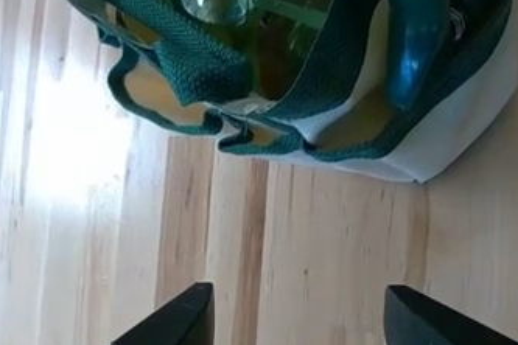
From the fingertips, the distance to the bag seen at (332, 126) comes to 0.072m.
